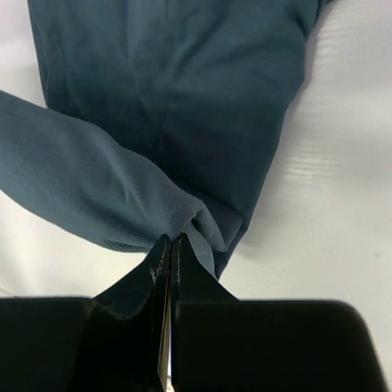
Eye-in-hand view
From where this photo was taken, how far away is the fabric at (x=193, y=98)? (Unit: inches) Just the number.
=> 10
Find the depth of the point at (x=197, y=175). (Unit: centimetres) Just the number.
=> 26
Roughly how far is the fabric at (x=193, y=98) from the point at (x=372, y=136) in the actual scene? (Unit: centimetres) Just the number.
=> 13
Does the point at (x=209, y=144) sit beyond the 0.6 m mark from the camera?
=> Nope.
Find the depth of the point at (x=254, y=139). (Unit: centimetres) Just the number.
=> 24
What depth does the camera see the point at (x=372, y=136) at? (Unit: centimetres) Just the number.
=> 21
